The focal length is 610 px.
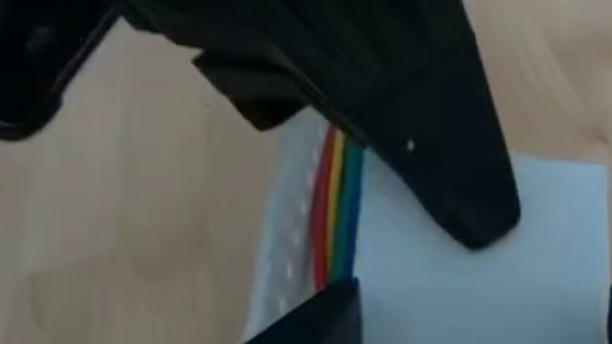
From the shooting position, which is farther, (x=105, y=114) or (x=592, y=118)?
(x=105, y=114)

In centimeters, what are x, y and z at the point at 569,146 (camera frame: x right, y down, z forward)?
(11.4, -1.1, 25.1)

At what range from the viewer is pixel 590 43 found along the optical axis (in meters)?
0.284

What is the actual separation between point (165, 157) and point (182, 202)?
0.103 ft

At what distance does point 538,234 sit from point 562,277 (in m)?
0.011

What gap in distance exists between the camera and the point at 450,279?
125 mm

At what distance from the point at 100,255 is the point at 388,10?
202 millimetres

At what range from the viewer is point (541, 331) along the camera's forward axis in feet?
0.387

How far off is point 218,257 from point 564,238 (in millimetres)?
169

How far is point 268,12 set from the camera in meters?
0.123

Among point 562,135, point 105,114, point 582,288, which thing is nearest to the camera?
point 582,288

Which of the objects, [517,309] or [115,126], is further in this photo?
[115,126]

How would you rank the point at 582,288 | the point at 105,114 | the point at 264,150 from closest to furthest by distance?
the point at 582,288
the point at 264,150
the point at 105,114

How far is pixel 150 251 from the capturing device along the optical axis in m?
0.276

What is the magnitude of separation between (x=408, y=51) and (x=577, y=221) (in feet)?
0.171

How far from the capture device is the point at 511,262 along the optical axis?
0.408 feet

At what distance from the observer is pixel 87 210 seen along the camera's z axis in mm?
301

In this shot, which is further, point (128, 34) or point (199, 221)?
point (128, 34)

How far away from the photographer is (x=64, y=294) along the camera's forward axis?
0.900ft

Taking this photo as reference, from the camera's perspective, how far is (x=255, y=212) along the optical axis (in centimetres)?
27.5

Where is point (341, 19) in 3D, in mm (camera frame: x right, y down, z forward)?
(7, -30, 123)

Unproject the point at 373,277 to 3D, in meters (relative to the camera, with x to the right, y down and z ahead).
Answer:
(0.014, 0.022, 0.128)
